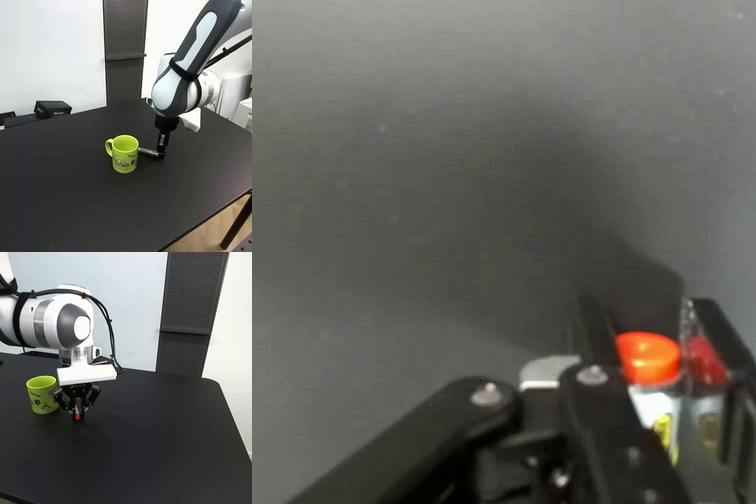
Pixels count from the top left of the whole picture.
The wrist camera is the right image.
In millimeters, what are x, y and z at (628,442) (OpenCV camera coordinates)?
(17, 26, 100)

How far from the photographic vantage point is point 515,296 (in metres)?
0.18

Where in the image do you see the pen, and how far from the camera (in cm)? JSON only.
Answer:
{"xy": [648, 359], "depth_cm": 16.0}

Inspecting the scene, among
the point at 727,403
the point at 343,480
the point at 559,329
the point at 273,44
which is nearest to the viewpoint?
the point at 343,480

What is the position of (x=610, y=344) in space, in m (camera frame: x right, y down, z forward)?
(0.021, 0.018, 0.144)

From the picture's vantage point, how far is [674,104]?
16.5cm

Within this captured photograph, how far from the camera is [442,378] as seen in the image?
18.1 cm

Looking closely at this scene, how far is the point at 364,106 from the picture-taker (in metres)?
0.16

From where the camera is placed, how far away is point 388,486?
0.320 feet

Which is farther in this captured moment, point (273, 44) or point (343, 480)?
point (273, 44)

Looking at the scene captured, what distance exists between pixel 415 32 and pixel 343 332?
7.1 cm

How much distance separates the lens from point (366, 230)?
0.17 meters

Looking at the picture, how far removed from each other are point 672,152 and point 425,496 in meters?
0.10

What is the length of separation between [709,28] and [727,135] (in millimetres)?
24

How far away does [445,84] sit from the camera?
16.2 centimetres

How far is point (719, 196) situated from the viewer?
0.562ft

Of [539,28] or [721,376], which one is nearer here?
[721,376]
